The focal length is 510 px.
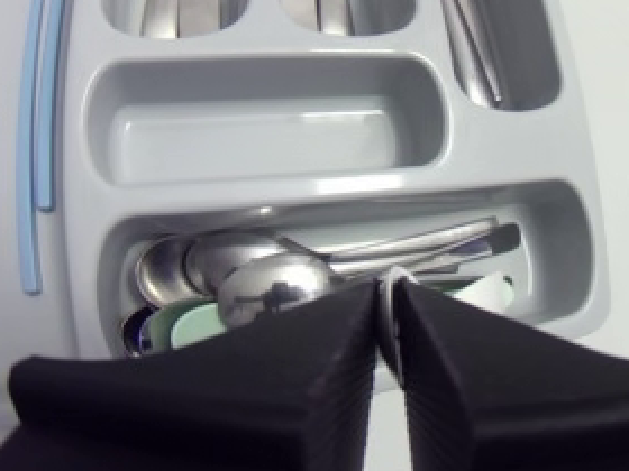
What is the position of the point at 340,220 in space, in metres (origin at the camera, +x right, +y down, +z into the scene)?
(0.010, -0.006, 0.195)

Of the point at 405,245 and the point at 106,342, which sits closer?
the point at 106,342

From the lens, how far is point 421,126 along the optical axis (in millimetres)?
194

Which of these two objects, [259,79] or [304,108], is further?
[304,108]

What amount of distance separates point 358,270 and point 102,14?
135 mm

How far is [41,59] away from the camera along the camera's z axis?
0.626ft

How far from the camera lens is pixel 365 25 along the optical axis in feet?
0.722

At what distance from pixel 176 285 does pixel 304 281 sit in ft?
0.152

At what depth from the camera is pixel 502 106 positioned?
222 millimetres

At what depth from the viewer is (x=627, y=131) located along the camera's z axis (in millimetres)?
252

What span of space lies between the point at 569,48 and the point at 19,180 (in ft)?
0.790

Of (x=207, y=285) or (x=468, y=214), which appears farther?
(x=468, y=214)

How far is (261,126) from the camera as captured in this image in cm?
19.8

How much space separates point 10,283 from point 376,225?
15.1 centimetres

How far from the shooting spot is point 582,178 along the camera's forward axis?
19.1cm

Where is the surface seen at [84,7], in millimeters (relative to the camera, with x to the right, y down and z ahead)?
(-84, -75, 153)

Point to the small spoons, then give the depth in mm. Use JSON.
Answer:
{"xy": [261, 270], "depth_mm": 179}

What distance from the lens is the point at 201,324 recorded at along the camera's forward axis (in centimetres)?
17.4

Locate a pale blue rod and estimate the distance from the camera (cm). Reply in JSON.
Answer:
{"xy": [46, 97], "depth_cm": 18.6}
